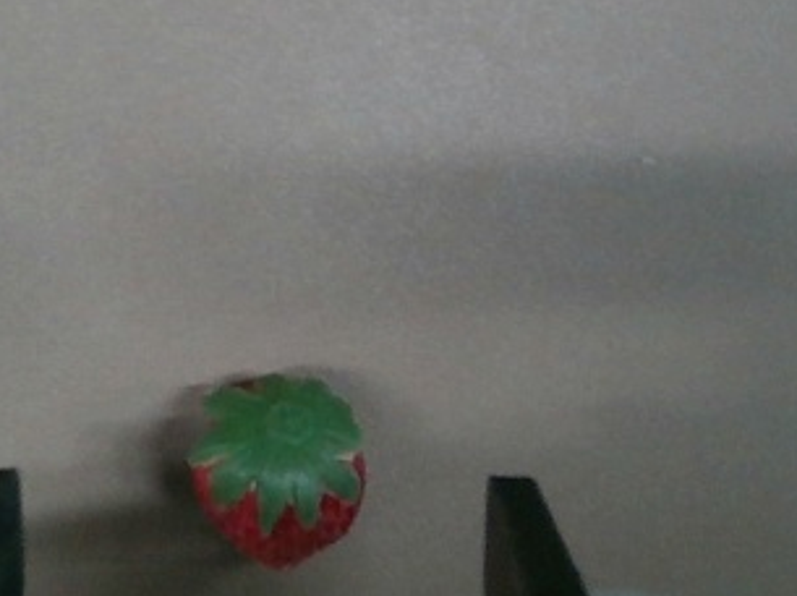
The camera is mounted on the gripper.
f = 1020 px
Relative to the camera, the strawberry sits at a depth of 17.3 cm.
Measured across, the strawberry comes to 2.8 cm.
